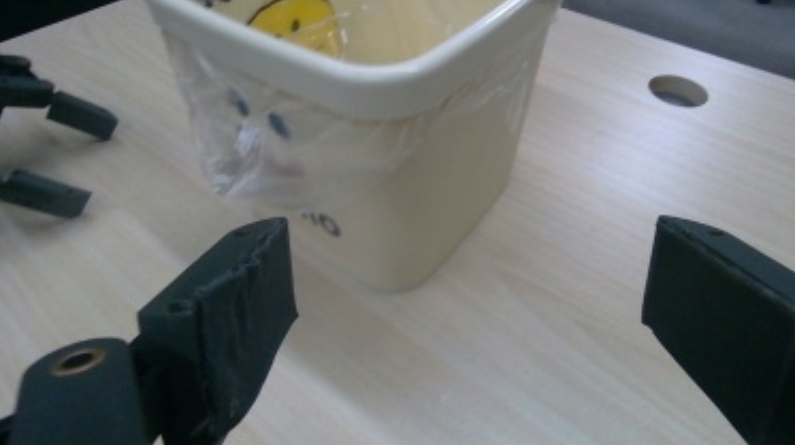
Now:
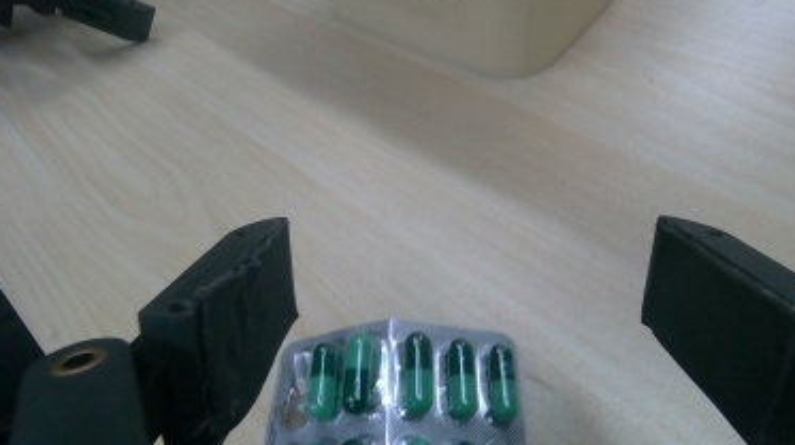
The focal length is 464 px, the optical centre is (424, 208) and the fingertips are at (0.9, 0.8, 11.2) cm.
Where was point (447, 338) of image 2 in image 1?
out of view
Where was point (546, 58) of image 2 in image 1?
[420, 275]
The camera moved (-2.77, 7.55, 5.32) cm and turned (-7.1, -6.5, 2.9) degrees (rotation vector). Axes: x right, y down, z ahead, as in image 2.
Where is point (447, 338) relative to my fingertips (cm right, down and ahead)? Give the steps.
Same point in image 1: out of view, so can't triangulate
Depth by eye ≈ 13.0 cm
Right of the camera = (x - centre x) × depth / focal length = (447 - 424) × 13.0 / 464 = 0.6 cm
Down from the camera = (y - centre y) × depth / focal length = (338 - 208) × 13.0 / 464 = 3.6 cm
Offset = (right, down, depth) - fingertips = (0.6, 3.6, 13.0) - (0.9, 0.8, 11.2) = (-0.3, 2.8, 1.8) cm
Would the fingertips close on that exact spot? no
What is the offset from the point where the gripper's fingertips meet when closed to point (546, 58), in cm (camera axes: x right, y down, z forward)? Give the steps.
Same point in image 1: (420, 275)
Lens distortion: small
Corrected for the turn = (420, 275) rotated by (7.1, 6.5, -2.9) degrees = (475, 216)
Shift in y = 216 - 58 = 158 px
Pixels from centre = 216 - 208 = 8 px
Depth = (focal length × move down - pixels from centre × move ahead) / shift = (464 × 7.55 - 8 × 5.32) / 158 = (3503.2 - 42.56) / 158 = 3460.64 / 158 = 21.9 cm
Right of the camera = (x - centre x) × depth / focal length = (546 - 424) × 21.9 / 464 = 5.8 cm
Down from the camera = (y - centre y) × depth / focal length = (58 - 208) × 21.9 / 464 = -7.1 cm
Offset = (right, down, depth) - fingertips = (5.8, -7.1, 21.9) - (0.9, 0.8, 11.2) = (4.9, -7.9, 10.7) cm
Would the fingertips close on that exact spot? no
